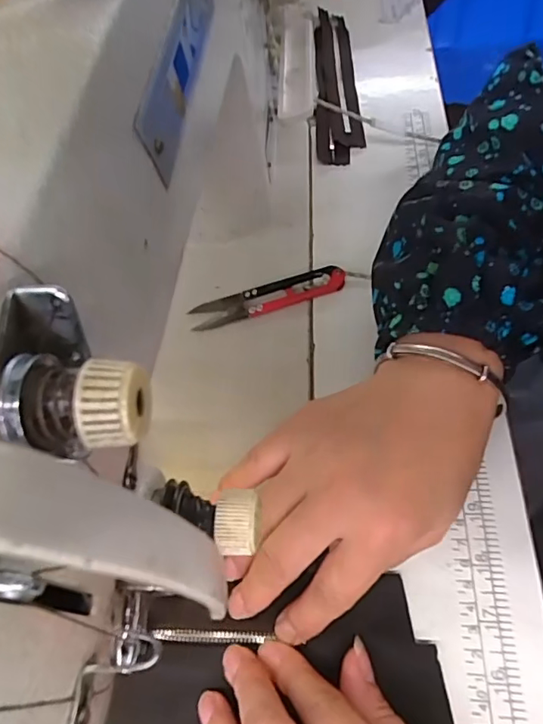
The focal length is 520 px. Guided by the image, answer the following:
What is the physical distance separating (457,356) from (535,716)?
0.163 metres

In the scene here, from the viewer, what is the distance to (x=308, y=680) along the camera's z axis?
22.5 centimetres

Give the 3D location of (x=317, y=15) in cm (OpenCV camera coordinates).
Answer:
(4.4, -33.4, 49.8)

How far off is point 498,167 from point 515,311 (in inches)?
3.71

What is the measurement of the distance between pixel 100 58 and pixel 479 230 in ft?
0.645

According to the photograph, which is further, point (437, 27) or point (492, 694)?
point (437, 27)

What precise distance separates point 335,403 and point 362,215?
0.199 meters

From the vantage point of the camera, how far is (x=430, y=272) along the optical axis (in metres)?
0.270

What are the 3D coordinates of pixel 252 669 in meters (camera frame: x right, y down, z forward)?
(-0.008, 0.138, 0.233)

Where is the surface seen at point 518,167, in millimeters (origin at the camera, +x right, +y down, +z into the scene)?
(135, -106, 283)

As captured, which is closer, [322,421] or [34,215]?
[34,215]

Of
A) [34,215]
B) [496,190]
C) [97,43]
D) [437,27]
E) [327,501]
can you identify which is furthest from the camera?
[437,27]

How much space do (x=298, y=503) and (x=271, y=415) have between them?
9.9 cm

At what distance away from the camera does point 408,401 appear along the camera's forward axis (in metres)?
0.234

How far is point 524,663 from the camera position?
0.794ft

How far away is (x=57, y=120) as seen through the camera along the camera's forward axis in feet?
0.397

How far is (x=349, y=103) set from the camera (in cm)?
45.4

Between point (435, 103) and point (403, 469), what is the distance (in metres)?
0.361

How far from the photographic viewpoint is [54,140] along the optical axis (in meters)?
0.118

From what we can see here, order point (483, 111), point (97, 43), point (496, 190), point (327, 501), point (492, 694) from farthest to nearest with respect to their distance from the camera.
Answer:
point (483, 111)
point (496, 190)
point (492, 694)
point (327, 501)
point (97, 43)

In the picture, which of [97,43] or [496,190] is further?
[496,190]

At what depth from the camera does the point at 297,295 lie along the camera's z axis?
348 millimetres

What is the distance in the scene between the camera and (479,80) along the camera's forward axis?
85.3cm
